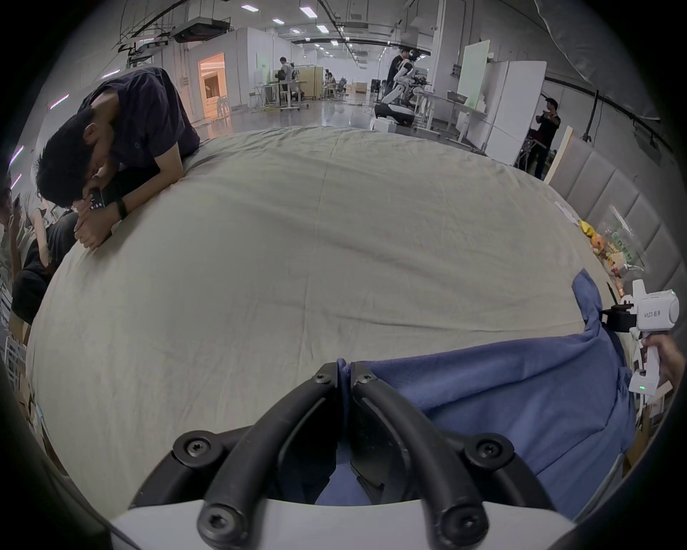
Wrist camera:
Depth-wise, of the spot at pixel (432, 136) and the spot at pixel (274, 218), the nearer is the spot at pixel (274, 218).
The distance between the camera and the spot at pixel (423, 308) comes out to 0.193 metres.
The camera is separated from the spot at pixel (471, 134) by 2.663 metres.
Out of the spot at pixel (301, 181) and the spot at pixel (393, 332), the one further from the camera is the spot at pixel (301, 181).
